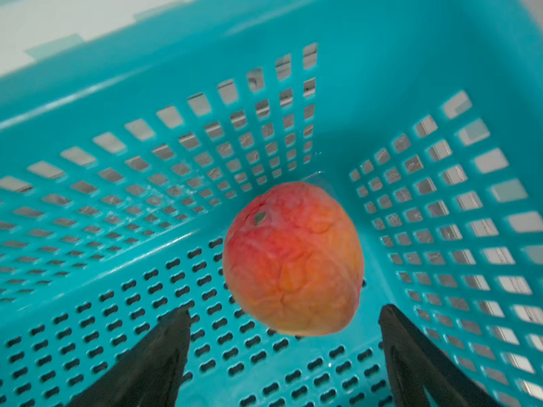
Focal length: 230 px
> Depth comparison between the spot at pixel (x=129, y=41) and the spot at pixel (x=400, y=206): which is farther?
The spot at pixel (x=400, y=206)
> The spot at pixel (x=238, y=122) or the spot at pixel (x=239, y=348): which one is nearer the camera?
The spot at pixel (x=238, y=122)
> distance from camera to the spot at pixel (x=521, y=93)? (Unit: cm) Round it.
6cm
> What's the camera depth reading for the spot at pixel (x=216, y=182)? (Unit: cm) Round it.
13cm
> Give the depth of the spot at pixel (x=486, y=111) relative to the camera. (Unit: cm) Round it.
7cm
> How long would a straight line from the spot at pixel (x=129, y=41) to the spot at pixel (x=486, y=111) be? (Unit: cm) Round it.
11cm
